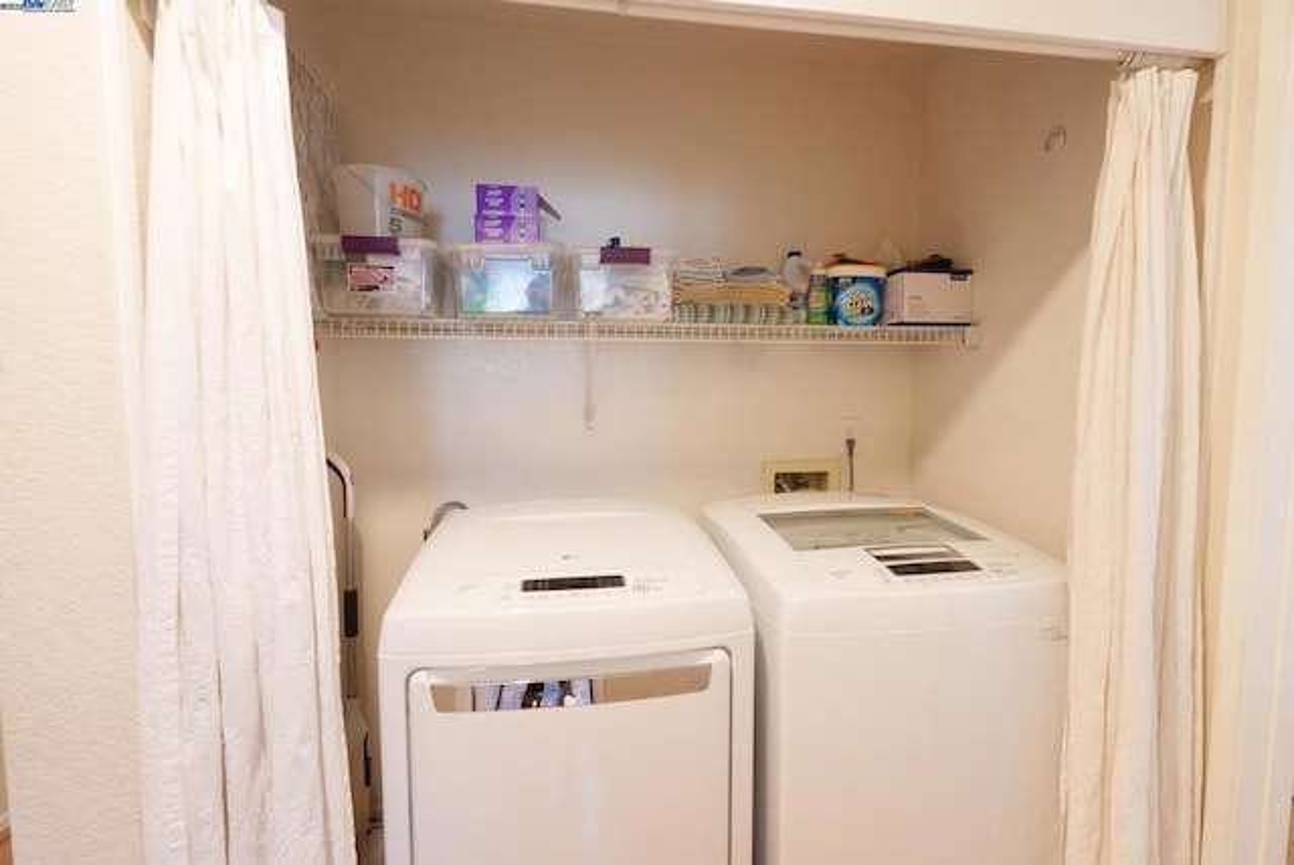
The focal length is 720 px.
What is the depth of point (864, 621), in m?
1.289
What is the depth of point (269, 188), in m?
1.059
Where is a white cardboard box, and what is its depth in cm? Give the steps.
Location: (929, 298)
Opposite edges: (882, 302), (973, 296)
Span in pixels = sqrt((973 - 882)**2 + (302 - 296)**2) = 91 px
Real span ~ 22.9 cm
Depth = focal length * real span / span in pixels = 720 * 22.9 / 91 = 181.2 cm
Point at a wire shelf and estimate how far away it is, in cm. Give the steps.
Location: (637, 328)
Opposite edges: (316, 328), (977, 334)
Span in pixels = sqrt((977 - 316)**2 + (334 - 328)**2) = 661 px
Real span ~ 154.9 cm
Depth = focal length * real span / span in pixels = 720 * 154.9 / 661 = 168.7 cm
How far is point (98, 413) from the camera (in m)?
1.006
